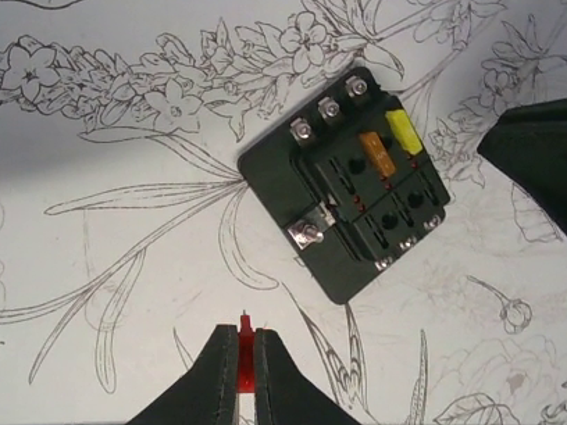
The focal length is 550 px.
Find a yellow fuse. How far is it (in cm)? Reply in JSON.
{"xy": [400, 125], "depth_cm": 21.7}
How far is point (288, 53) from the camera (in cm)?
22.4
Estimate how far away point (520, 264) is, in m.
0.293
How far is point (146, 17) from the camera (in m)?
0.205
